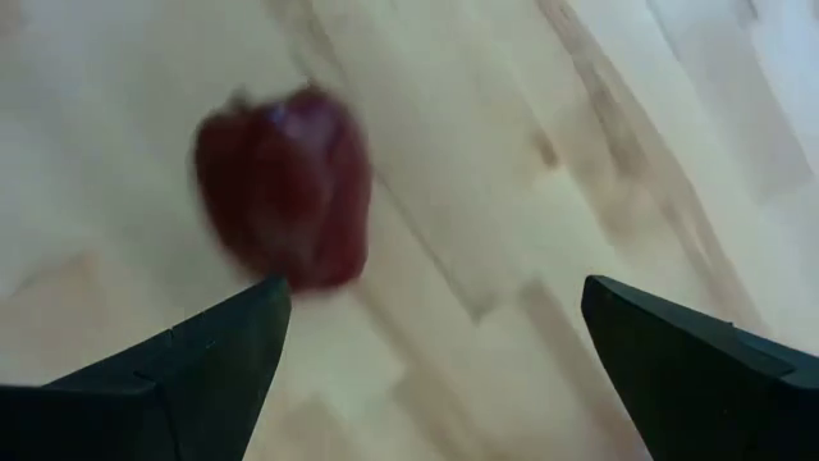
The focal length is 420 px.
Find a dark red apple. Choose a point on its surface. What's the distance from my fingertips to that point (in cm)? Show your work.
Where the fingertips would meet: pixel (446, 301), depth ≈ 10.9 cm
Dark red apple: pixel (279, 154), depth ≈ 14.2 cm
Ahead = object depth - fingertip depth = 14.2 - 10.9 = 3.3 cm
Right of the fingertips ≈ -5.3 cm
Down from the fingertips ≈ -4.4 cm
Total distance = √(ahead² + right² + down²) = √(3.3² + (-5.3)² + (-4.4)²) = 7.6 cm
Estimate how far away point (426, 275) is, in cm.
22.0
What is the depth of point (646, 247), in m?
0.239
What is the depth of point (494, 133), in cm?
22.1
